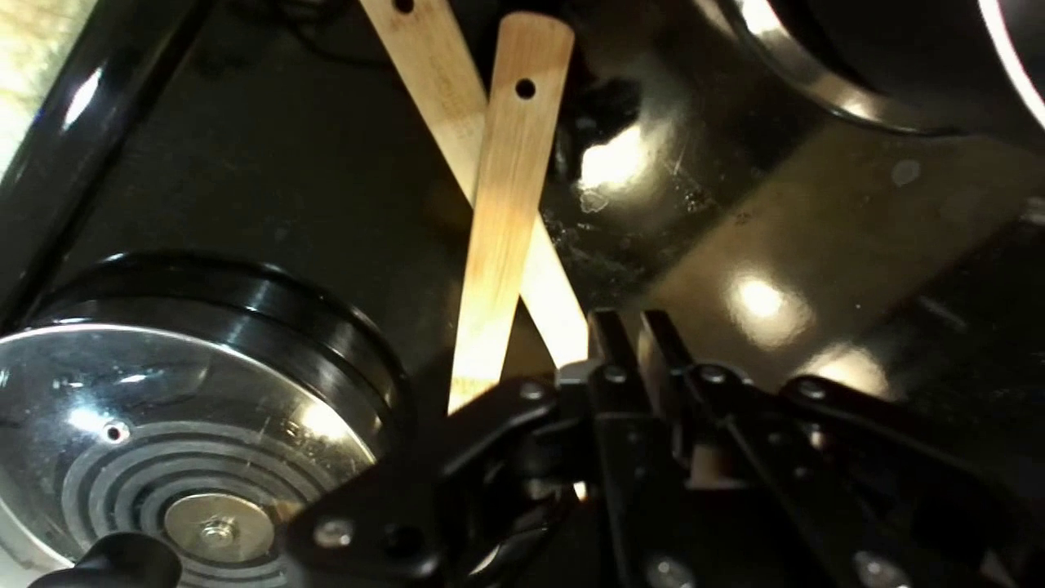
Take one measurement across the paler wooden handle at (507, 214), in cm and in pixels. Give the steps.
True size ≈ 2.3 cm
Opposite edges: (475, 210), (534, 218)
Apparent size = √((534 − 475)² + (218 − 210)²) = 60 px
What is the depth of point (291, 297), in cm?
25.6
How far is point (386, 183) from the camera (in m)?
0.237
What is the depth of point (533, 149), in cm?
21.7
